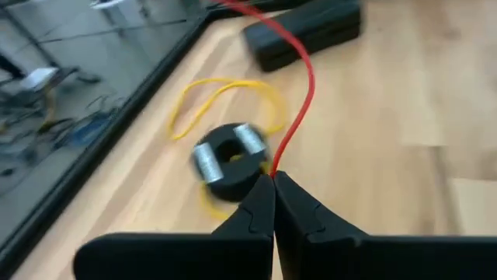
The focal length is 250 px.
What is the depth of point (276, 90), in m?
0.316
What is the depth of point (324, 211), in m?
0.068
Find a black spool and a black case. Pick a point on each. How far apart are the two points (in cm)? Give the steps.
Black spool: at (230, 151), depth ≈ 23.0 cm
Black case: at (323, 22), depth ≈ 32.3 cm
Gap across the image ≈ 19.8 cm
Depth gap = 32.3 - 23.0 = 9.3 cm
Total distance = sqrt(gap across the image^2 + depth gap^2) = sqrt(19.8^2 + 9.3^2) = 21.9 cm
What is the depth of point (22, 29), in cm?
215.5
